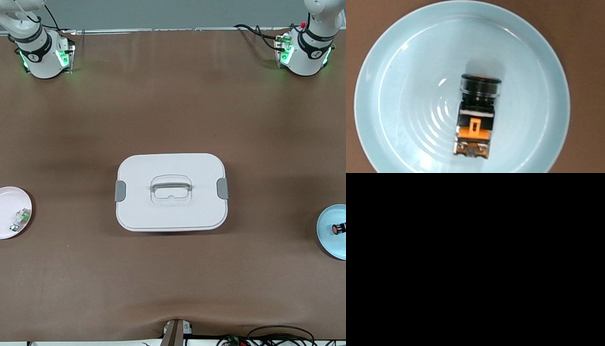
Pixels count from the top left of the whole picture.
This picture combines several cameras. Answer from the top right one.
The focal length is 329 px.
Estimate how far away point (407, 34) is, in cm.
28.3
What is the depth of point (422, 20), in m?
0.280
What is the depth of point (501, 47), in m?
0.290
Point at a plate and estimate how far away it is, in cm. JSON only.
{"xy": [396, 127], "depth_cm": 29.5}
